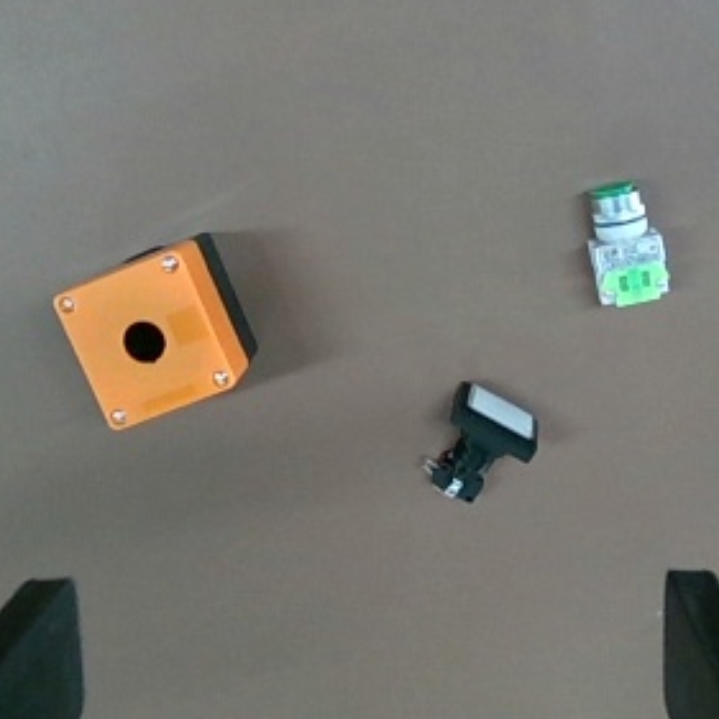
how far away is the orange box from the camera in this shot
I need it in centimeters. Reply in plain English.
50.9 cm or so.

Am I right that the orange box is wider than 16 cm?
No.

